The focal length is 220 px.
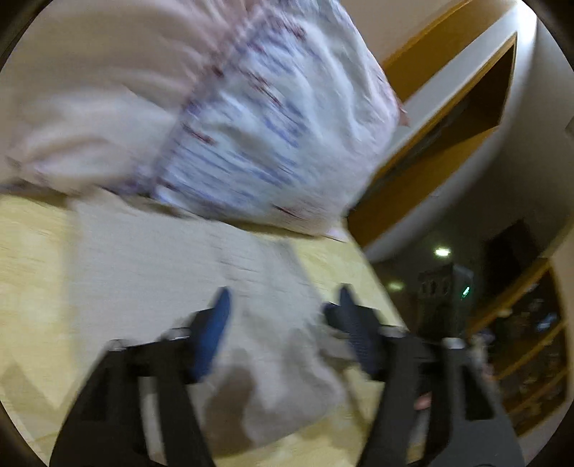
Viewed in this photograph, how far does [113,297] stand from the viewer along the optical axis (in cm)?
14.3

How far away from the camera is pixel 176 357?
0.062m

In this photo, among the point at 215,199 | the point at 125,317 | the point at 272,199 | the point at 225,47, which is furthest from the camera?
the point at 272,199

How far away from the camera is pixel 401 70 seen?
374 mm

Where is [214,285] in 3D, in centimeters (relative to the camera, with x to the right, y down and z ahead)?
(-7.8, 5.7, 23.0)

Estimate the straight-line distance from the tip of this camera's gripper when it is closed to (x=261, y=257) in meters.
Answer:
0.181

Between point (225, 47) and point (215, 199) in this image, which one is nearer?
point (225, 47)

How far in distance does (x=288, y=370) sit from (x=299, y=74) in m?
0.346

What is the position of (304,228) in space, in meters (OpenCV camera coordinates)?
(0.035, -0.011, 0.423)

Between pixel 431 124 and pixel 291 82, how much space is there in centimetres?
73.4

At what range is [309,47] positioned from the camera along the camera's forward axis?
0.208m

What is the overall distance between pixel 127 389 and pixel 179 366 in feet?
0.072

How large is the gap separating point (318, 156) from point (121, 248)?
0.906 ft

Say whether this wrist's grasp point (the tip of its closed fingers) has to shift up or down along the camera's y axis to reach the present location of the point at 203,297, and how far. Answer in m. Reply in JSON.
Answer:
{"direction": "down", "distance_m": 0.031}

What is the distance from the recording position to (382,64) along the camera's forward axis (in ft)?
1.147

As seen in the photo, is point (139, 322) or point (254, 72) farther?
point (254, 72)

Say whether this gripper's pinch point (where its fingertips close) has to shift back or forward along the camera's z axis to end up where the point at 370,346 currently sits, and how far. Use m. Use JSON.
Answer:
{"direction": "back", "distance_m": 0.062}

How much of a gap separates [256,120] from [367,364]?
0.806 ft

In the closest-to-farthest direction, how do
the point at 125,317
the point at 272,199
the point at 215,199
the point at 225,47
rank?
the point at 125,317
the point at 225,47
the point at 215,199
the point at 272,199

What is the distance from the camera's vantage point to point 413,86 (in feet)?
1.440

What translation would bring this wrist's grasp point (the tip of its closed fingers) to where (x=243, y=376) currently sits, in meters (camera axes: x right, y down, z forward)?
(-0.040, 0.097, 0.041)

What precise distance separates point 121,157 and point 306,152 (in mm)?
230

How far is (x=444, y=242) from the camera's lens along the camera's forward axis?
2.690 m

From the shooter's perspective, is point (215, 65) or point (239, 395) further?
point (215, 65)

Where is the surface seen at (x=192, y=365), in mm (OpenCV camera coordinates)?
(-32, 45, 62)

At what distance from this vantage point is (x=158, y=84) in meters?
0.152

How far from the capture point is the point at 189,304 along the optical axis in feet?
0.640
